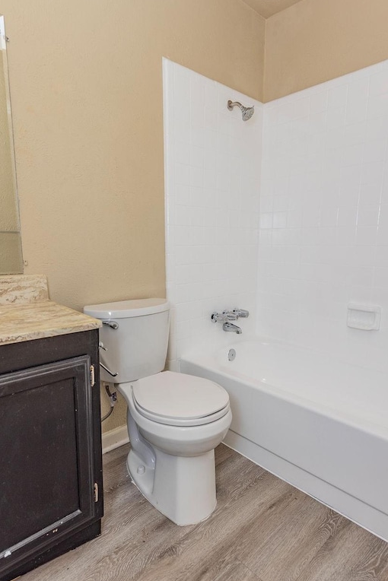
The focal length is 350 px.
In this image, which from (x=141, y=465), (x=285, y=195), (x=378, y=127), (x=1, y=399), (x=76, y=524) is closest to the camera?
(x=1, y=399)

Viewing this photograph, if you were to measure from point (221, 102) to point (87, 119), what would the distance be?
0.93m

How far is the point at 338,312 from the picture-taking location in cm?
213

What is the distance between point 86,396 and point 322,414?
952 mm

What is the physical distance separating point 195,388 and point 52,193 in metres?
1.06

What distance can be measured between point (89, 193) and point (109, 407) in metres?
1.10

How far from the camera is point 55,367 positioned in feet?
3.52

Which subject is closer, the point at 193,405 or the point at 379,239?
the point at 193,405

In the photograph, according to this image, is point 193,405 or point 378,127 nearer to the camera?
point 193,405

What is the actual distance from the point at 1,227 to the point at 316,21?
2.12m

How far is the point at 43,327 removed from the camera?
1055 mm

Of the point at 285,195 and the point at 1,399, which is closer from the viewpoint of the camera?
the point at 1,399

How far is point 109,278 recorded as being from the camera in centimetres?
176

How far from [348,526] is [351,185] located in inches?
67.1

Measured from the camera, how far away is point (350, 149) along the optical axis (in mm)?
2007

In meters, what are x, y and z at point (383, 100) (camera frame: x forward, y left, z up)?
(1.86, -1.01, 1.01)

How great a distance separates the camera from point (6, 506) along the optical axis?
1021 millimetres

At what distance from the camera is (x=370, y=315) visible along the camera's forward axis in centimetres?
199

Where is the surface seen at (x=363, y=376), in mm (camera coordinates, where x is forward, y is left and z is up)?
(1983, -972, -497)

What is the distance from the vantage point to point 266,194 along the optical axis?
97.1 inches

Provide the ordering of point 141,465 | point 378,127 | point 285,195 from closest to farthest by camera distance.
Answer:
1. point 141,465
2. point 378,127
3. point 285,195

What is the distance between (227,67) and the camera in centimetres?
216

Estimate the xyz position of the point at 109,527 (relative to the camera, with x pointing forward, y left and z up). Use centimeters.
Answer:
(134, 33, -93)
